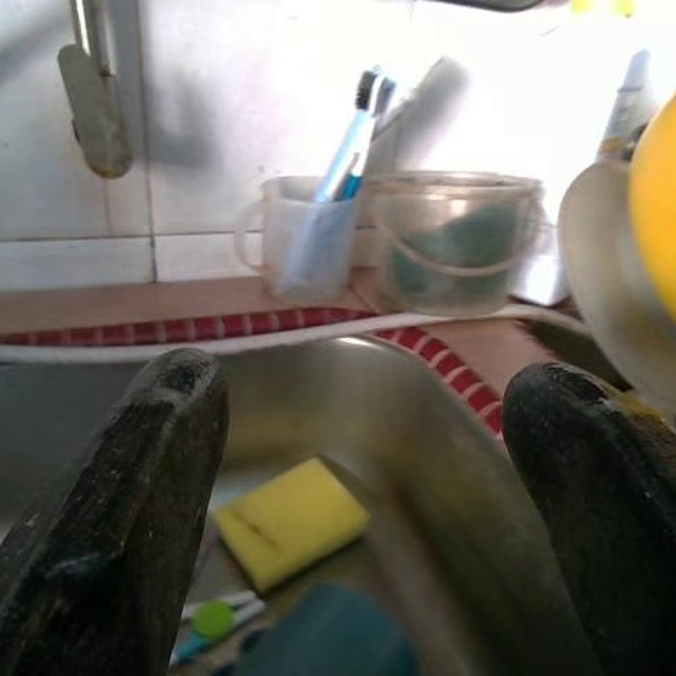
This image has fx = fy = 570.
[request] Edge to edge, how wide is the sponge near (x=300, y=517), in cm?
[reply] 9.1 cm
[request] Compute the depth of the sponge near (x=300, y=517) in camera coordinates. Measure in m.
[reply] 0.398 m
